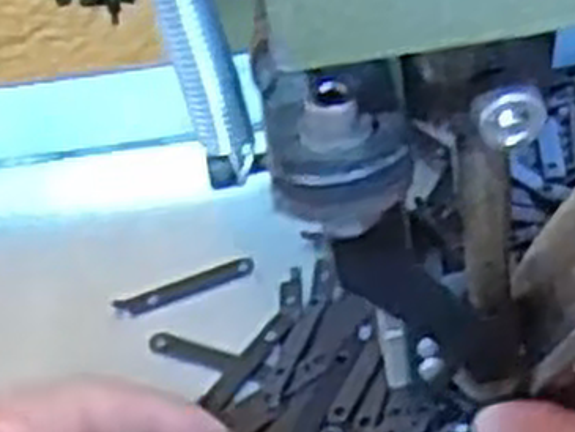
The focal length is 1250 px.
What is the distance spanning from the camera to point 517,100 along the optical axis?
22.1cm

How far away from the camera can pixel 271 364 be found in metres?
0.450

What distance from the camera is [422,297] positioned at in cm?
28.8

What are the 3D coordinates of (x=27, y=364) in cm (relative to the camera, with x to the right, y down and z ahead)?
(-9.3, 5.3, 46.8)

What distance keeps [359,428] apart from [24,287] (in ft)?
0.520

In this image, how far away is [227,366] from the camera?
1.498 ft

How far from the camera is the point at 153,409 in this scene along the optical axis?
33.8 centimetres

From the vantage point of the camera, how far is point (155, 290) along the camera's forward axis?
19.17 inches

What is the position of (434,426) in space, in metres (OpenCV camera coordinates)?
(0.048, 0.069, 0.412)

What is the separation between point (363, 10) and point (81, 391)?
0.176m

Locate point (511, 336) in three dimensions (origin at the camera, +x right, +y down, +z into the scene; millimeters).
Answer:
(51, 28, 286)

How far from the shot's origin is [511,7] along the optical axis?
189 mm

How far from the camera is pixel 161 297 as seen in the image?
0.485 metres

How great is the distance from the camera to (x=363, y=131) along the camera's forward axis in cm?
22.0
